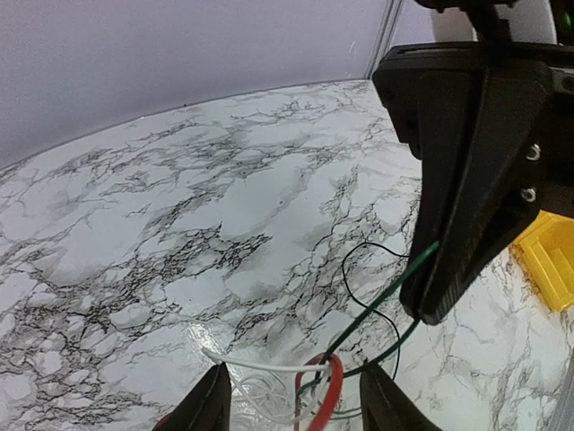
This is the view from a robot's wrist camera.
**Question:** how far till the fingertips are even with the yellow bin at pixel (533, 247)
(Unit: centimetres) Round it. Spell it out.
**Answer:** Twenty-three centimetres.

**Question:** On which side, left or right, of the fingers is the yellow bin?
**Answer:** Right.

